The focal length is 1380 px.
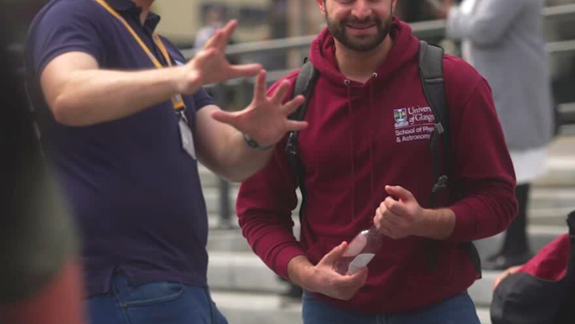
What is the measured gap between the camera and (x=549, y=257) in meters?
3.50

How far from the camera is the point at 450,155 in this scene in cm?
380

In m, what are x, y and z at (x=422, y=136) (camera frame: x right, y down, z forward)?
(0.37, -0.07, 3.77)

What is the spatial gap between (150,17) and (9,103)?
2.47m

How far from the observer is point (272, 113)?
317cm

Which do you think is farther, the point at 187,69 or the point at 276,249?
the point at 276,249

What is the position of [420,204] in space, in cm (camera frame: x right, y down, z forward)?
(37, 12, 380)

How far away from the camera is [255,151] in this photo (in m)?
3.34

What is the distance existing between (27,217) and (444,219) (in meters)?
2.57

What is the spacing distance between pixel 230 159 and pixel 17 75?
2.27m

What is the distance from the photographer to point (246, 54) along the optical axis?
10.8 metres

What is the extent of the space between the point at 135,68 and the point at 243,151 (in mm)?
336

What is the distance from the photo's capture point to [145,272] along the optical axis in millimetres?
3292

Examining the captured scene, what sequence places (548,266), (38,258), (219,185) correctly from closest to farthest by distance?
(38,258) → (548,266) → (219,185)

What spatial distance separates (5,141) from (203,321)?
2.35m

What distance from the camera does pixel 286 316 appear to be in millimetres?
7802

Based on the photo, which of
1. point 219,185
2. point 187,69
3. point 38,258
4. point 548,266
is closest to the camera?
point 38,258

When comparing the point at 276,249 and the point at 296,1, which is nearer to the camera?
the point at 276,249

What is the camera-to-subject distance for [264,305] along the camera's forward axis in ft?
26.2

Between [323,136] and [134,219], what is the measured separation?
730mm

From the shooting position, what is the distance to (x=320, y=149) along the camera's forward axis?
3808mm

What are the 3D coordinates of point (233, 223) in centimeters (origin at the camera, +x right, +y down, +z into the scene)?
(-36, 41, 948)

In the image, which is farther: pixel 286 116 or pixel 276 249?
pixel 276 249
